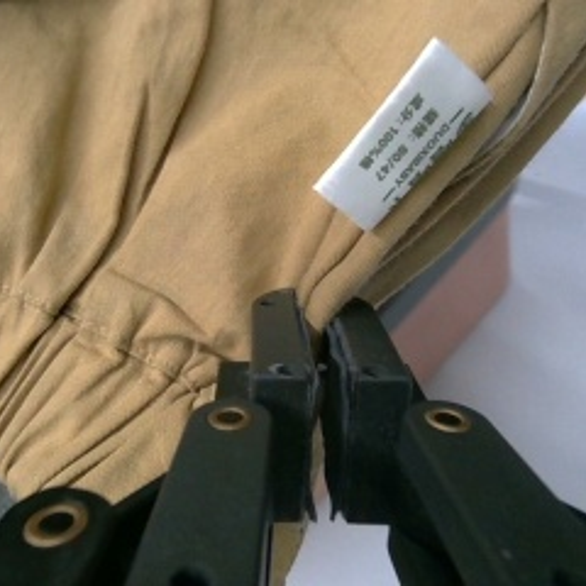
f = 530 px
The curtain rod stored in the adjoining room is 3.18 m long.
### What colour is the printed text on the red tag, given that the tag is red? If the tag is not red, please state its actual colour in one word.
White

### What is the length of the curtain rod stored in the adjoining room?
The curtain rod is 3.18 m long.

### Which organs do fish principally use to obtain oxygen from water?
Their gills

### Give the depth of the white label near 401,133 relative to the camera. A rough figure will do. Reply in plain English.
85 mm.

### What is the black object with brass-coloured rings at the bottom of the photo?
A robotic gripper

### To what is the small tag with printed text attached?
The tan fabric

